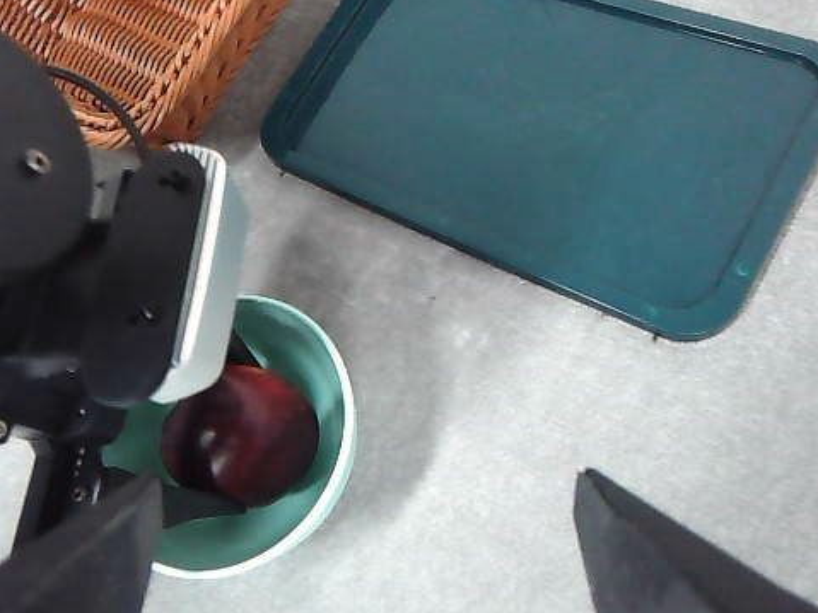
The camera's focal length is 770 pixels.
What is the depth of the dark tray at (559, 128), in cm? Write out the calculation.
True size ≈ 26.8 cm
Opposite edges: (332, 15), (792, 212)
Size in pixels = √((792 − 332)² + (212 − 15)²) = 500 px
Depth = focal length × true size / size in pixels = 770 × 26.8 / 500 = 41.3 cm
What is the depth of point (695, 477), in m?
0.317
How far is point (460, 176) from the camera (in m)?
0.394
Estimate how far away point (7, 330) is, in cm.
21.2
